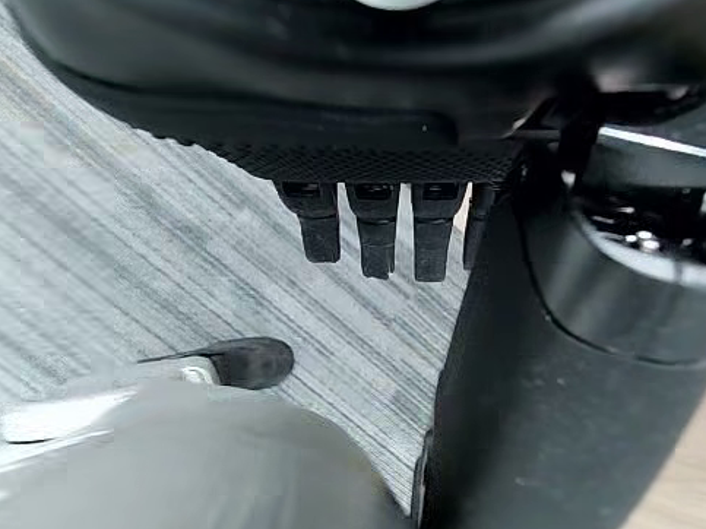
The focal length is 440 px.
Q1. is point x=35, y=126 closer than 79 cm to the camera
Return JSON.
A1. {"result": true}

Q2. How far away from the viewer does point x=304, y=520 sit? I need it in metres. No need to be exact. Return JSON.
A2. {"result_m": 0.10}

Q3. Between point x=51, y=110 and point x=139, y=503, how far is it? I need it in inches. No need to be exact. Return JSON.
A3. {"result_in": 23}

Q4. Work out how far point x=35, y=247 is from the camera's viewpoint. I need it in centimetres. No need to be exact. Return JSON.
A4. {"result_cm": 53}

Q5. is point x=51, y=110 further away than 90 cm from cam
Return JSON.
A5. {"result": false}

